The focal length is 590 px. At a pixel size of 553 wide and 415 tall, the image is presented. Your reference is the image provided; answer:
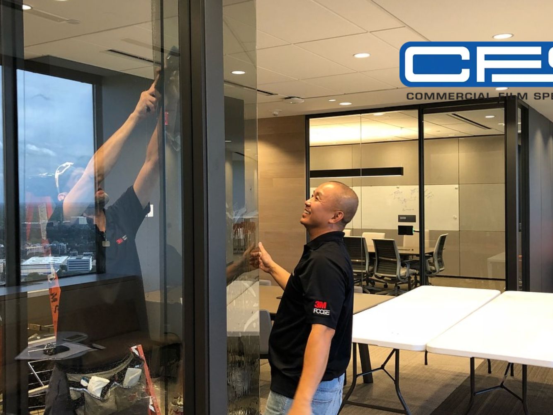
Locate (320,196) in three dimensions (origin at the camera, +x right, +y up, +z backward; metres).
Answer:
(0.18, 0.04, -2.34)

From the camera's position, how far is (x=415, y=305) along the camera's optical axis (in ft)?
14.4

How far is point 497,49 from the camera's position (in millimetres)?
5111

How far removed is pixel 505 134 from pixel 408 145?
1.33 m

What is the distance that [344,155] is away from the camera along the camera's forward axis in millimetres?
8546

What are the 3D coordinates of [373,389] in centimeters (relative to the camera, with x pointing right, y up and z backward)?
(78, -147, -471)

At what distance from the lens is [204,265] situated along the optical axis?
1.62 meters

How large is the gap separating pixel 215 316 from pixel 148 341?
203mm

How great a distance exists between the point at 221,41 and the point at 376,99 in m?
6.04

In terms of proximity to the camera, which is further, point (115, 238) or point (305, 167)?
point (305, 167)

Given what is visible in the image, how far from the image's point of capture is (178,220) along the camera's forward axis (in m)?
1.64

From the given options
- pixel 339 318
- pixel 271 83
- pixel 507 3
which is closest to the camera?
pixel 339 318

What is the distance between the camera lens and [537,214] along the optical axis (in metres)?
8.16

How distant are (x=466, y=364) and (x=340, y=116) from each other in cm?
420

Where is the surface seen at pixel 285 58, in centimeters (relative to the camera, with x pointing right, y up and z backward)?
(8, 132, -518)

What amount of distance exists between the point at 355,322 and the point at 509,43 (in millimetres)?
2812

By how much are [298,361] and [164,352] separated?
2.34ft

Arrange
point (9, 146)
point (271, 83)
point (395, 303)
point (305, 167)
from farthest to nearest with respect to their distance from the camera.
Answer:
point (305, 167) → point (271, 83) → point (395, 303) → point (9, 146)

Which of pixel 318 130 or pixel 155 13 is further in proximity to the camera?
pixel 318 130

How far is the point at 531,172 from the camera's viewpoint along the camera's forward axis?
7758 mm

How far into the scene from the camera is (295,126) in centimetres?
889

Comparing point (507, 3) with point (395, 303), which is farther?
point (395, 303)

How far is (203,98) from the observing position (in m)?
1.62
